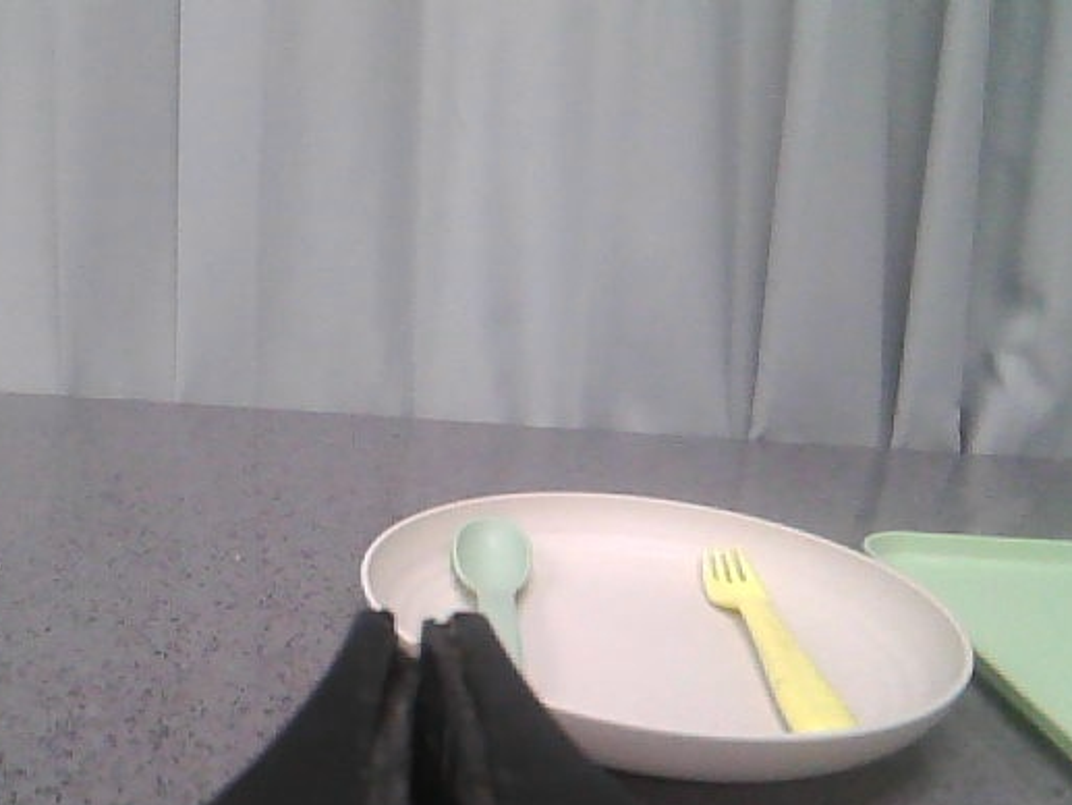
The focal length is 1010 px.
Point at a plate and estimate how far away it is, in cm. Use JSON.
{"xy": [647, 673], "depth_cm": 38.8}
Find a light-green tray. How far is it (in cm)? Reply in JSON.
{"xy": [1021, 596], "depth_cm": 49.0}
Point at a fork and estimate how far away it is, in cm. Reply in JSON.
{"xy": [809, 706], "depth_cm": 34.5}
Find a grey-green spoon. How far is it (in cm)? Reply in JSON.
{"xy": [490, 548], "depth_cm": 45.6}
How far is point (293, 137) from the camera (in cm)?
74.0
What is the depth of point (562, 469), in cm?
67.6
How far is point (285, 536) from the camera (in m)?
0.520
